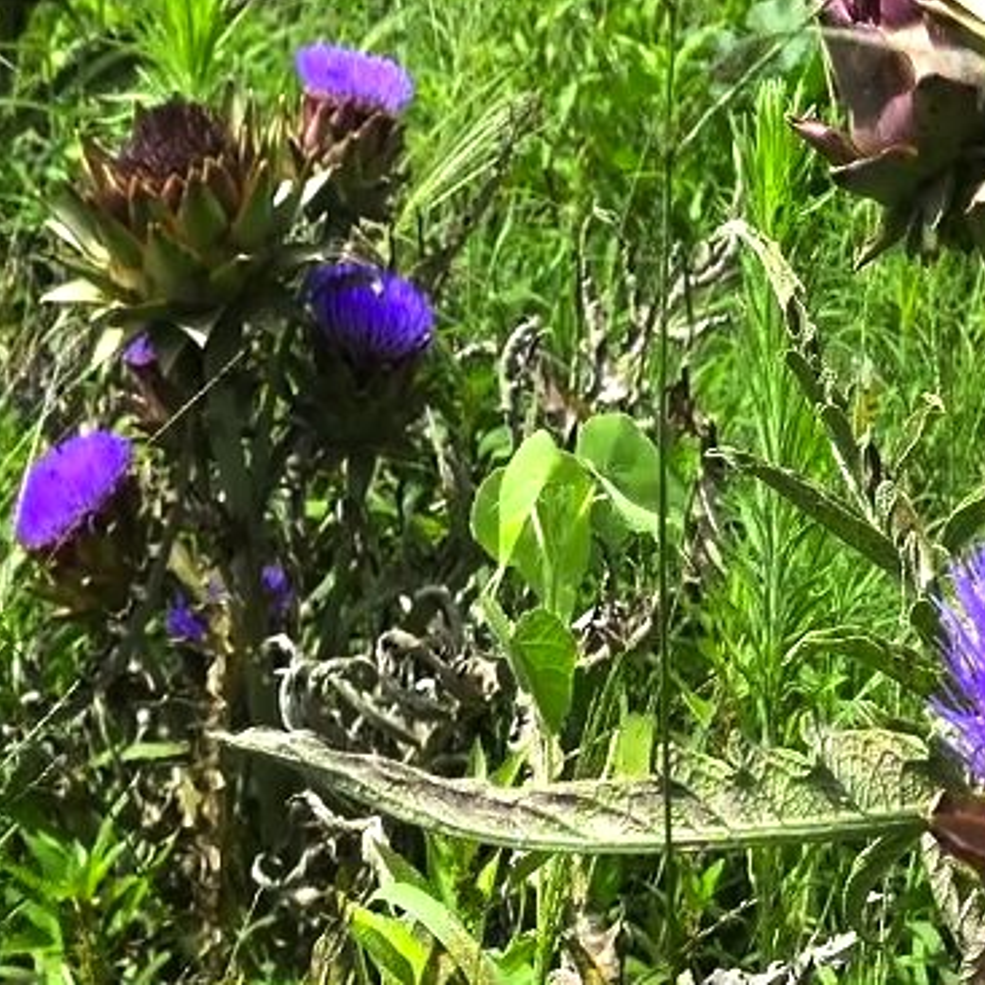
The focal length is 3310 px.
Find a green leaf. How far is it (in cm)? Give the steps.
Pixel: (640, 803)
Edges: (221, 739), (935, 798)
Apparent size = sqrt((935 - 221)**2 + (798 - 739)**2) = 716 px
Physical size ~ 13.3 cm
Distance from the camera = focal length * physical size / apparent size = 3310 * 13.3 / 716 = 61.5 cm
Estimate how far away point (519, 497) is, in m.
0.77
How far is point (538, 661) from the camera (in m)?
0.73
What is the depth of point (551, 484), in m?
0.77
